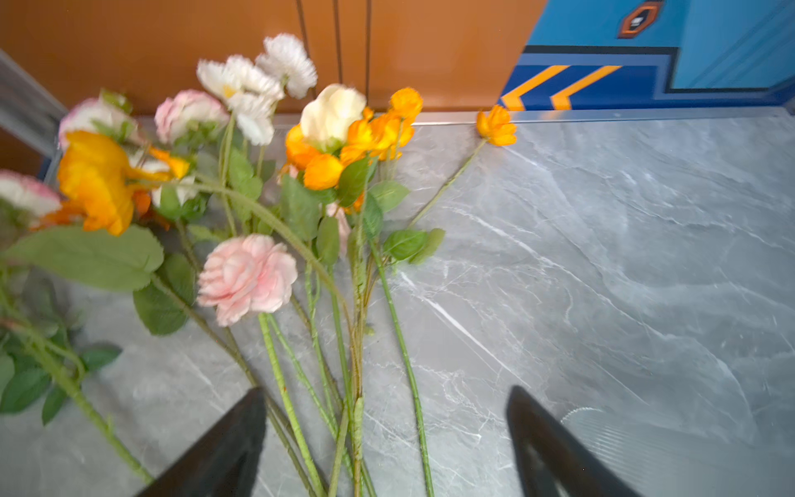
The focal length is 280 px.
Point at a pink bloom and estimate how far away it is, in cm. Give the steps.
Position in the image: (249, 273)
Endpoints: (233, 238), (255, 311)
Span in pixels = sqrt((255 - 233)**2 + (311 - 238)**2) = 76 px
Physical span ~ 6.0 cm
Depth = focal length * physical span / span in pixels = 280 * 6.0 / 76 = 22.1 cm
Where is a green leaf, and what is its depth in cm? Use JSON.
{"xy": [106, 261], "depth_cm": 24.6}
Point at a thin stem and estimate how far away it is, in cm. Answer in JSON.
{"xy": [481, 143], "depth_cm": 39.0}
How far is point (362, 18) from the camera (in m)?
0.310
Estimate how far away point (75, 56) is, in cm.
30.6
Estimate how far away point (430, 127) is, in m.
0.397
